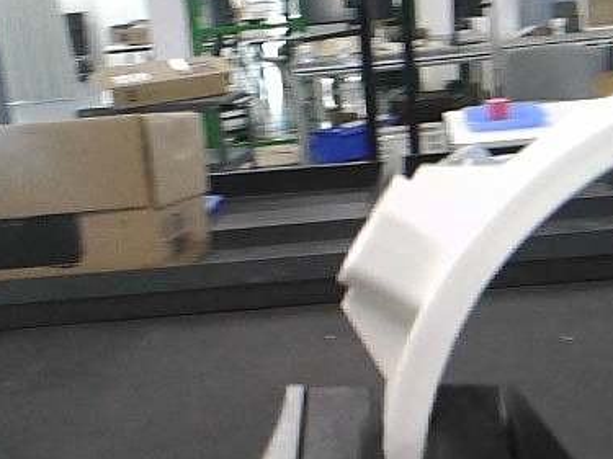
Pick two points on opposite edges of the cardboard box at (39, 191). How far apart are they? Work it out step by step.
True size ≈ 20.7 cm
Opposite edges: (34, 124), (46, 274)
Apparent size = √((46 - 34)² + (274 - 124)²) = 150 px
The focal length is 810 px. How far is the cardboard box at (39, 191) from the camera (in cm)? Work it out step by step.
Depth = focal length × true size / apparent size = 810 × 20.7 / 150 = 111.8 cm
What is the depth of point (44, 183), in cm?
109.1
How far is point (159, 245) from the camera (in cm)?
111.4
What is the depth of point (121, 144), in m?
1.077
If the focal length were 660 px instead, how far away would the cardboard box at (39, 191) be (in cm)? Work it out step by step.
Depth = focal length × true size / apparent size = 660 × 20.7 / 150 = 91.1 cm
